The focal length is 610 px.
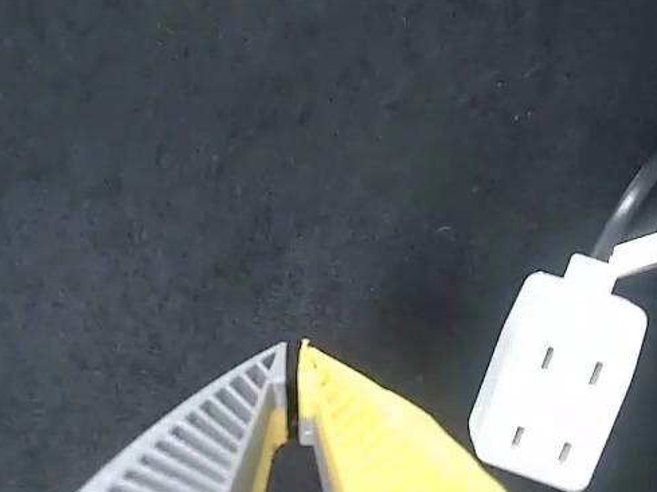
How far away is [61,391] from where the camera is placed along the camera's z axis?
167mm

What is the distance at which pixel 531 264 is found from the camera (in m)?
0.164

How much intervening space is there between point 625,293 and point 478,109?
0.063 meters

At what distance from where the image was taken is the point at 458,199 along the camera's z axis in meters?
0.163

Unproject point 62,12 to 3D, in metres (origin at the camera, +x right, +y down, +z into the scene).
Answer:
(-0.069, -0.060, 0.161)

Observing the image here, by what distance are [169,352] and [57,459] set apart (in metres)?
0.044

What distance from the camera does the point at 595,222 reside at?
6.41 inches

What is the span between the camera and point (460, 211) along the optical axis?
163 millimetres

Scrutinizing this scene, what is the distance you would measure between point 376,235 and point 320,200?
1.8 centimetres

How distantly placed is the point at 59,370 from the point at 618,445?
0.154m

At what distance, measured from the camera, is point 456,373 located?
166mm

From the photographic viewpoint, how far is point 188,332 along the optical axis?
0.166 m

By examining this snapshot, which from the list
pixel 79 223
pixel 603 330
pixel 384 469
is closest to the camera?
pixel 384 469

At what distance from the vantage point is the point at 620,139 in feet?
0.530

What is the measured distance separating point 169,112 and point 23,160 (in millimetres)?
41

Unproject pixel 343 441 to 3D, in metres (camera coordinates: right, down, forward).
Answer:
(0.002, 0.033, 0.101)

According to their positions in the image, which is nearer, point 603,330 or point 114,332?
point 603,330

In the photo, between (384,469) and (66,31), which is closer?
(384,469)

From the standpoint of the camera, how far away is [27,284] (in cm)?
16.6

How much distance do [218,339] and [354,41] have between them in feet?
0.285

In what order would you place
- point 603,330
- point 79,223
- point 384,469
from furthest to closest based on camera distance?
point 79,223
point 603,330
point 384,469

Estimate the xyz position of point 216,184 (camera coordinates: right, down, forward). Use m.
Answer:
(-0.030, -0.016, 0.164)

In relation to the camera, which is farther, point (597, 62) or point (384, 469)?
point (597, 62)
